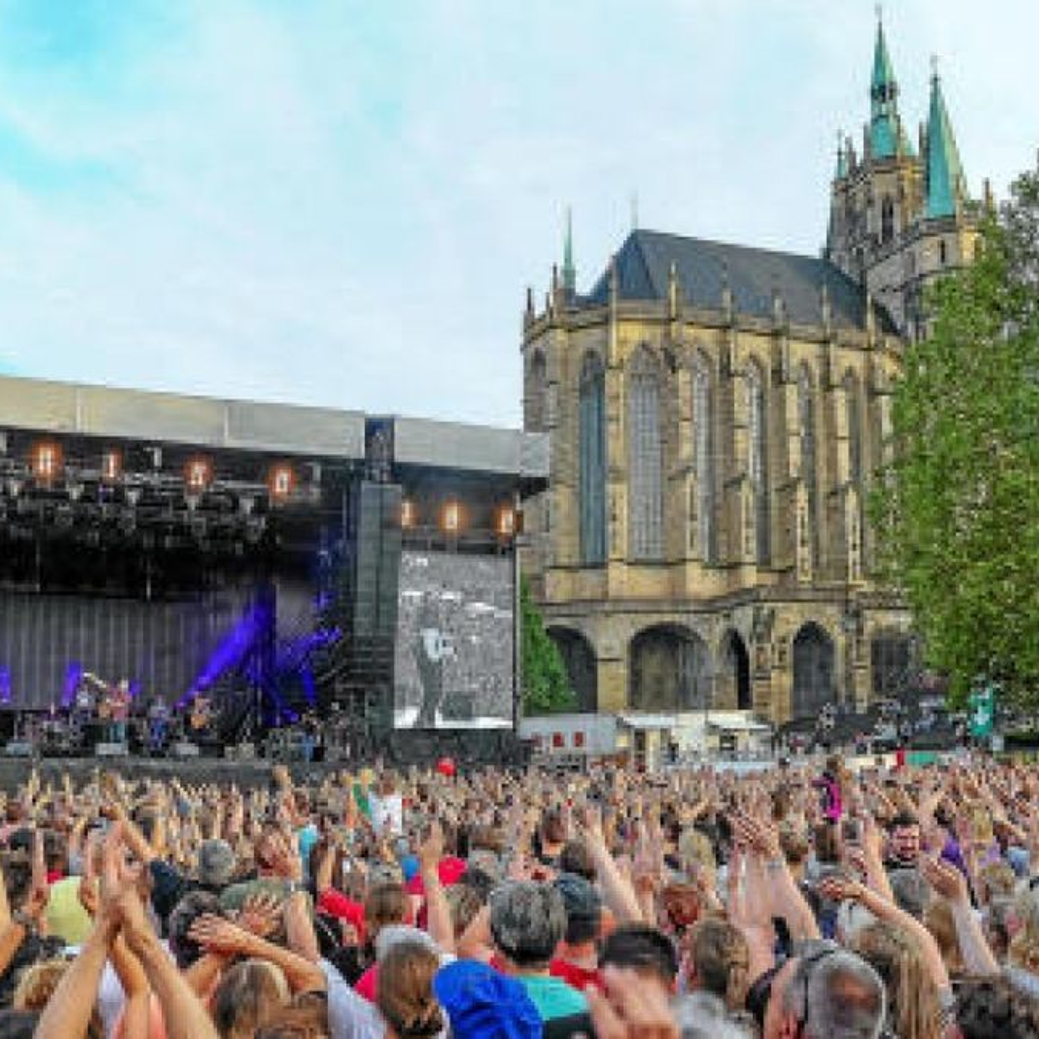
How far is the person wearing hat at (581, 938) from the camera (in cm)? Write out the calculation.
Opposite edges: (577, 875), (577, 988)
Actual size ≈ 31.5 cm
Apparent size = 988 - 875 = 113 px
Focal length ≈ 1330 px
Depth = focal length * actual size / apparent size = 1330 * 31.5 / 113 = 370.8 cm
